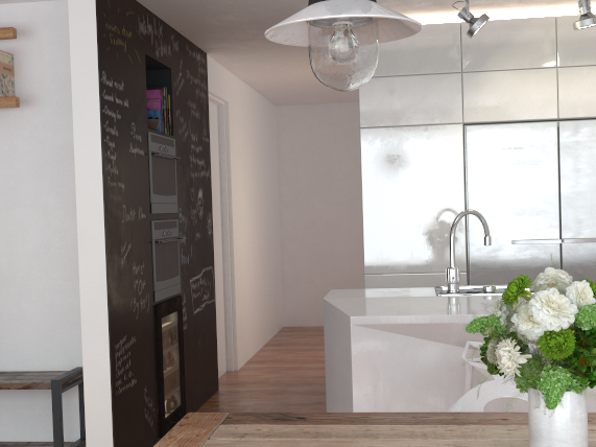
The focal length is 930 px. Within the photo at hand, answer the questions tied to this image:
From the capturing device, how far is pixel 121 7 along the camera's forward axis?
4.81 m

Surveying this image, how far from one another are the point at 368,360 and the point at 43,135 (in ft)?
7.53

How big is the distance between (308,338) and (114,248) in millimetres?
5142

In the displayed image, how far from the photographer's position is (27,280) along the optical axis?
16.6ft

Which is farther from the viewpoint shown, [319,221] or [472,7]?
[319,221]

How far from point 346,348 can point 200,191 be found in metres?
2.78

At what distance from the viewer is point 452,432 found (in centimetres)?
242

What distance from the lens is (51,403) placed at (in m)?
5.06

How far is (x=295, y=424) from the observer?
2.56m

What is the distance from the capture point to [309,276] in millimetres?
10490

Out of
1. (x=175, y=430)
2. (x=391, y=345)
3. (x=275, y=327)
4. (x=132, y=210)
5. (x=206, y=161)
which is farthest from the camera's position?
(x=275, y=327)

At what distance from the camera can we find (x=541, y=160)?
18.7 ft

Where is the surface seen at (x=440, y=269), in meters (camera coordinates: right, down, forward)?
(0.88, 0.29, 5.76)

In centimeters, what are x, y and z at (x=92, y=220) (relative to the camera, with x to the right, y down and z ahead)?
(-99, -1, 445)

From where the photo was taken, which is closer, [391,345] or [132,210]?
[391,345]

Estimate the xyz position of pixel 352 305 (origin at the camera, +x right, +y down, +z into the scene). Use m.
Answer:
(0.24, 0.37, 4.18)

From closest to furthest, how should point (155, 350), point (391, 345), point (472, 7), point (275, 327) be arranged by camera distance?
point (391, 345) < point (155, 350) < point (472, 7) < point (275, 327)

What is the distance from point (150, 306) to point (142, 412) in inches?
23.3

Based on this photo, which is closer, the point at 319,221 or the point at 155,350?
the point at 155,350

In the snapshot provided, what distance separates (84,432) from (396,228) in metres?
2.24

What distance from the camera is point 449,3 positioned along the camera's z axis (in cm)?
548

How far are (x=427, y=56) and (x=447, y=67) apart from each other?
0.14 metres

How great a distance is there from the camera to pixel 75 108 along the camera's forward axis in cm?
445
